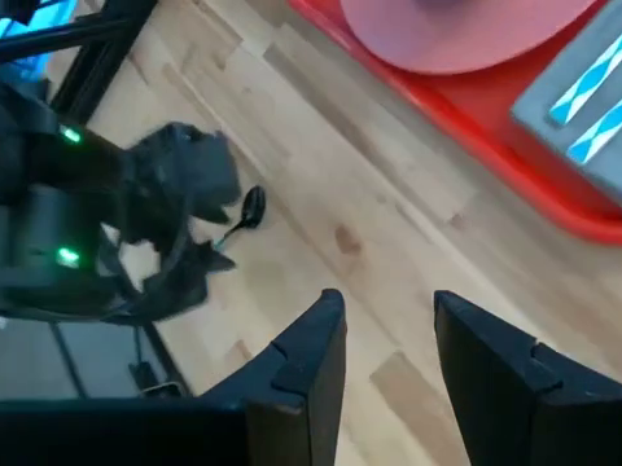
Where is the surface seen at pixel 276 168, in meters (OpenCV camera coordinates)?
(-0.034, -0.066, 0.438)

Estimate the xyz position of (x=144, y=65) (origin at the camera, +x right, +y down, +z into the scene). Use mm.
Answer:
(-221, -226, 590)

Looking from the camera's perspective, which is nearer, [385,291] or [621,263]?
[621,263]

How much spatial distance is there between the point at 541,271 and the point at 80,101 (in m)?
0.645

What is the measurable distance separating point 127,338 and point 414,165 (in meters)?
0.383

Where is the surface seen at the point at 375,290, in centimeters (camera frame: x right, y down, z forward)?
(5.6, 5.0, 36.1)

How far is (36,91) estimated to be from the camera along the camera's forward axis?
0.289 metres

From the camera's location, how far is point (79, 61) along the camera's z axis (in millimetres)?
638

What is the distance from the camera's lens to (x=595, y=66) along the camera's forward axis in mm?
260

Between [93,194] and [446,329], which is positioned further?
[93,194]

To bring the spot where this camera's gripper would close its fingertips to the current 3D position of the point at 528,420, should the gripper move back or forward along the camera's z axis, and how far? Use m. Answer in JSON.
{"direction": "back", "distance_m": 0.050}

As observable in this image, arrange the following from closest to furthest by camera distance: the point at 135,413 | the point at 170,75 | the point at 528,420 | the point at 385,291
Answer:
the point at 135,413 < the point at 528,420 < the point at 385,291 < the point at 170,75

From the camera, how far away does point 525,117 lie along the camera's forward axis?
0.931 feet

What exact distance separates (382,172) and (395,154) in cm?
1.9

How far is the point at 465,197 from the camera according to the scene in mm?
323

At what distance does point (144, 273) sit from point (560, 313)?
46.2 centimetres

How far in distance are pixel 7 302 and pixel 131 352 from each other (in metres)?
0.277

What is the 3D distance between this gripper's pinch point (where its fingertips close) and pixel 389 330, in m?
0.254

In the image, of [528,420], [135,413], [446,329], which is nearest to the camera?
[135,413]

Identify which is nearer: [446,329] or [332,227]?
[446,329]

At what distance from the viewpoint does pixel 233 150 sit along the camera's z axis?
18.77 inches

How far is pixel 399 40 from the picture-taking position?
0.348 meters

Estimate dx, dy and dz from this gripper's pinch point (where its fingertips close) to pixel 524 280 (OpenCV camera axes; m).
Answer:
(0.133, 0.015, 0.185)

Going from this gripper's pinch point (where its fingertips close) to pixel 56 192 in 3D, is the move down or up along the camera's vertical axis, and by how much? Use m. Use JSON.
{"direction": "up", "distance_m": 0.043}

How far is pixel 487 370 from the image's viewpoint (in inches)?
2.76

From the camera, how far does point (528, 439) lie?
0.190 ft

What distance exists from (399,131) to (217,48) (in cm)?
27.2
